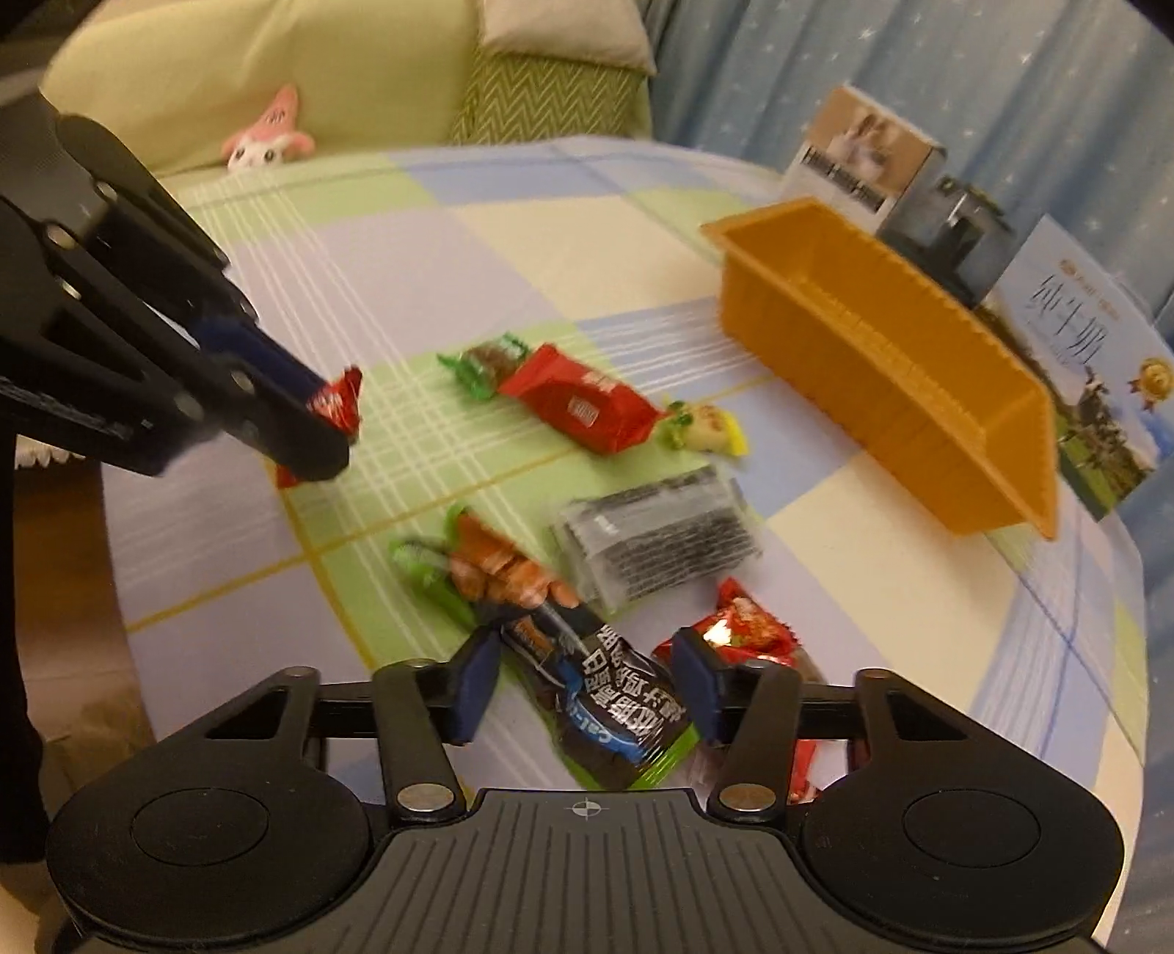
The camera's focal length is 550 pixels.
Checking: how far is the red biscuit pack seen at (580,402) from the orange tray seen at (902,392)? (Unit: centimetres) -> 16.5
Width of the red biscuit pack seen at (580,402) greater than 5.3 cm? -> no
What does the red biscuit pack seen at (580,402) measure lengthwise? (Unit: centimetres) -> 5.9
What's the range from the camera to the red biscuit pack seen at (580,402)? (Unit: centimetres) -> 21.6
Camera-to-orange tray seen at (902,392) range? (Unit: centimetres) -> 24.0
